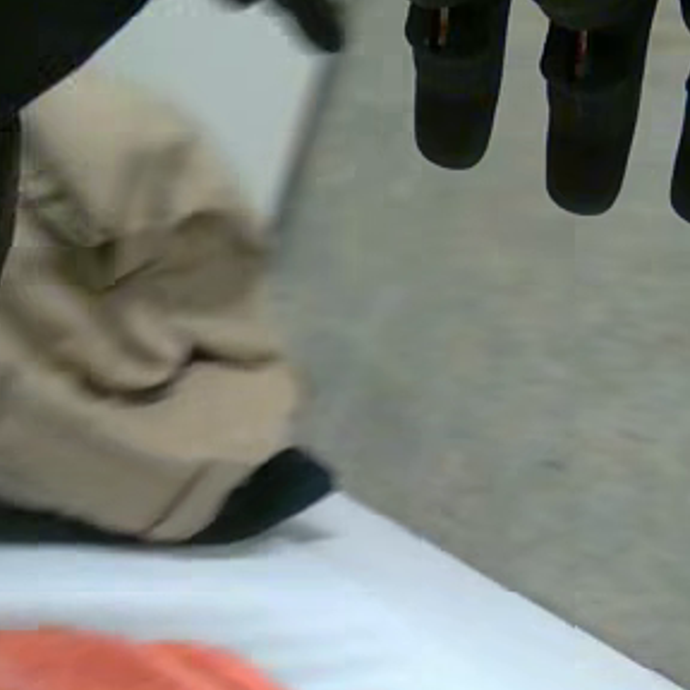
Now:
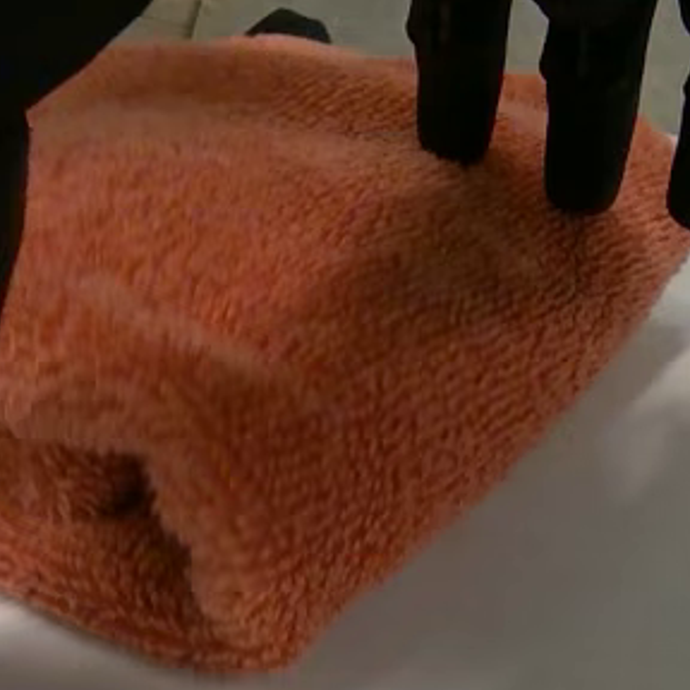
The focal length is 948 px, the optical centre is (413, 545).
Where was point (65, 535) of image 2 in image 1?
out of view
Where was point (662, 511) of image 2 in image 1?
out of view
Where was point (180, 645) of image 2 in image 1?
out of view
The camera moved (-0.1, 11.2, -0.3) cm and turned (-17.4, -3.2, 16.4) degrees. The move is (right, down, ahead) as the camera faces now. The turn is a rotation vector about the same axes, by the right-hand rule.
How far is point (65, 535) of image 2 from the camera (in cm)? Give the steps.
In image 1: out of view, so can't triangulate
Estimated depth ≈ 13.8 cm
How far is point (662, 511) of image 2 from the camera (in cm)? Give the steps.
In image 1: out of view, so can't triangulate
Estimated depth ≈ 17.3 cm
